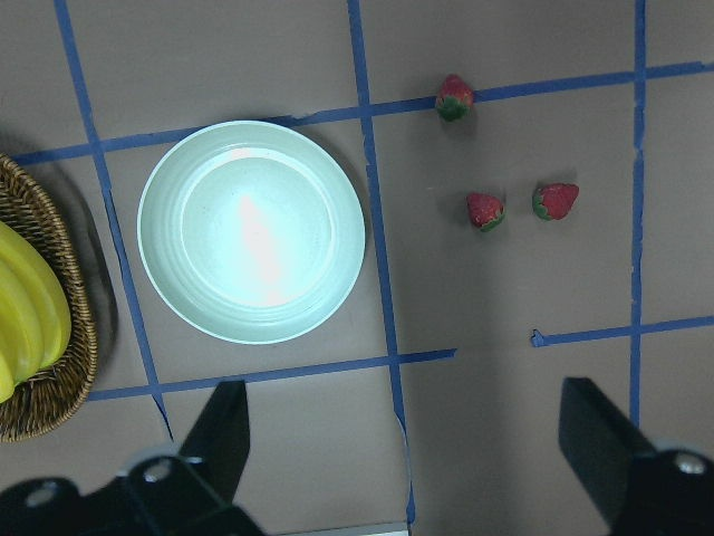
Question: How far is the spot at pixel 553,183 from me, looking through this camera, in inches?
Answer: 18.5 in

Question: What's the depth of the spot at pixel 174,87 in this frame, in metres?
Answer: 0.443 m

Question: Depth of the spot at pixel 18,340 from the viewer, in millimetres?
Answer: 421 mm

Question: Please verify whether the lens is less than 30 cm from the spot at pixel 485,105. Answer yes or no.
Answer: no

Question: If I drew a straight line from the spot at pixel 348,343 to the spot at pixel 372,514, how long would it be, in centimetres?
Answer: 20.2 cm

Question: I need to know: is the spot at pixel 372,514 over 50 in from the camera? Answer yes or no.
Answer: no

